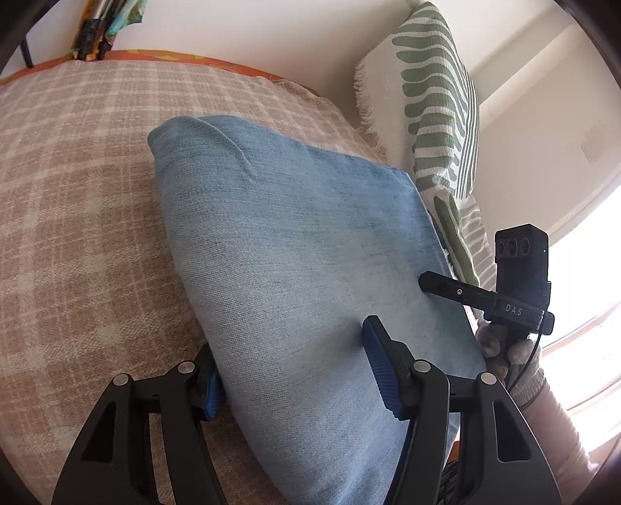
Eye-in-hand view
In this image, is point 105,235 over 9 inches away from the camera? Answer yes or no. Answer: No.
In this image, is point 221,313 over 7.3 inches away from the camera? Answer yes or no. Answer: No.
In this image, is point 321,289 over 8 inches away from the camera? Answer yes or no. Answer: No.
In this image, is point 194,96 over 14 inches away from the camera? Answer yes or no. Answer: No.
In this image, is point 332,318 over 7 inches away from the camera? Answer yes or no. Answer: No.
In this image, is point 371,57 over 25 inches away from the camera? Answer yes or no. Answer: No.
